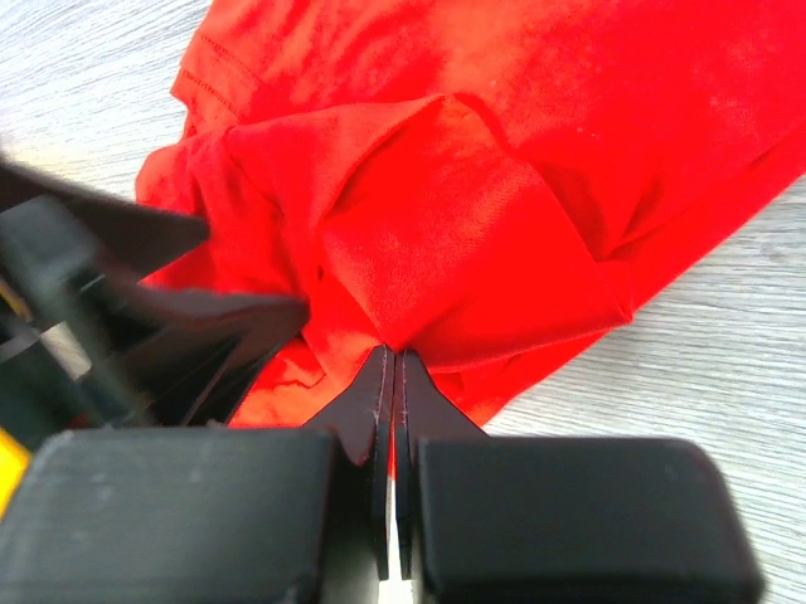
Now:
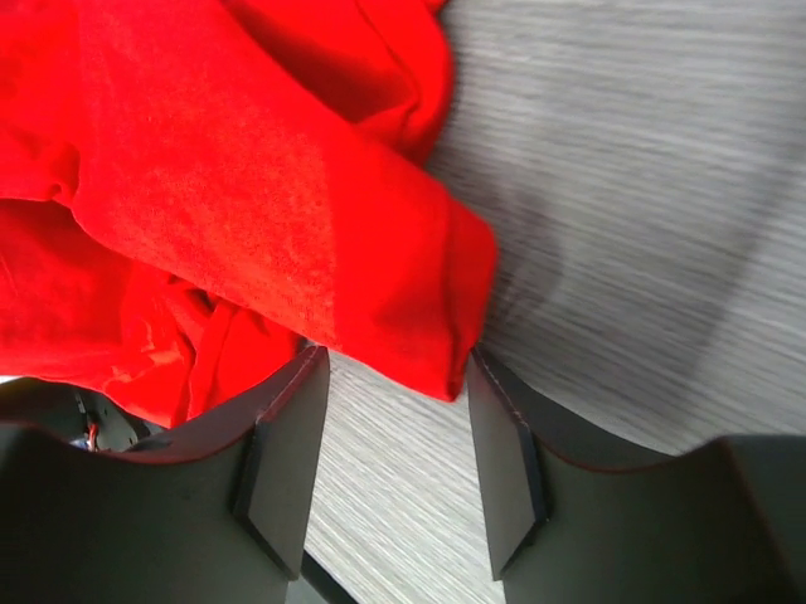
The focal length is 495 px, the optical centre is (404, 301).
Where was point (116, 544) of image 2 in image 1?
on the gripper
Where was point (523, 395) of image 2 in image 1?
on the gripper
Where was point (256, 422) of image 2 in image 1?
on the gripper
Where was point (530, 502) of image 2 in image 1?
on the gripper
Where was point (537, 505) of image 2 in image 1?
on the gripper
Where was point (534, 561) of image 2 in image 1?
on the gripper
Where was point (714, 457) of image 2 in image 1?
on the gripper
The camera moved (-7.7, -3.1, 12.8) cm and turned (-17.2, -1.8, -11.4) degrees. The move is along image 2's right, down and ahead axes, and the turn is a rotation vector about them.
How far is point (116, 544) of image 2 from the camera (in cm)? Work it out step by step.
Same point in image 1: it moves with the camera, so can't triangulate
Estimated depth ≈ 4.7 cm
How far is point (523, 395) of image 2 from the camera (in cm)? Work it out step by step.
Same point in image 1: it moves with the camera, so can't triangulate
Estimated depth ≈ 10.4 cm
